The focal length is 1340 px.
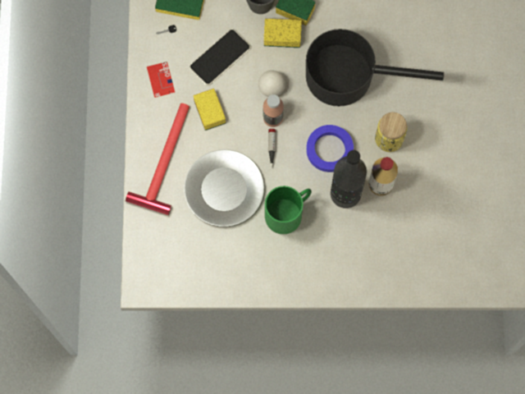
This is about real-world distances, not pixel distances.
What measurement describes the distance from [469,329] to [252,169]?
936 mm

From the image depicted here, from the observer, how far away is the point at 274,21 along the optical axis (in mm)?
3349

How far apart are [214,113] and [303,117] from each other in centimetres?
22.3

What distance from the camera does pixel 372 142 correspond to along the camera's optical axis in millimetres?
3306

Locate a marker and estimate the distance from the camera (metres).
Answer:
(271, 144), 3.285 metres

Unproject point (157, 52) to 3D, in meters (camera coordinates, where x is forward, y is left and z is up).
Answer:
(3.370, 0.264, 0.361)

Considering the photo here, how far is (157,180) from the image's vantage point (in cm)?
325.3

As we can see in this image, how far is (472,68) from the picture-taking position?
335.8 centimetres

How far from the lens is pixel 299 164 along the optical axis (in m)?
3.290

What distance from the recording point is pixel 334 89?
3.339 meters

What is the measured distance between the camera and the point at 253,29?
338.8 cm

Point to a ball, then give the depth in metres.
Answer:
(271,83), 3.279 metres

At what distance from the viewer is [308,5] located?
132.38 inches

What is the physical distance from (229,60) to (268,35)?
0.116 metres

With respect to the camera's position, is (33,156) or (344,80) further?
(344,80)

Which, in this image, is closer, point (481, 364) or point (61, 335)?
point (61, 335)

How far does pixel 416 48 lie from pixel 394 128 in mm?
282

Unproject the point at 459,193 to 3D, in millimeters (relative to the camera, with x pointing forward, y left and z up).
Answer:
(3270, -480, 9)

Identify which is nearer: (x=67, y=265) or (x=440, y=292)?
(x=440, y=292)
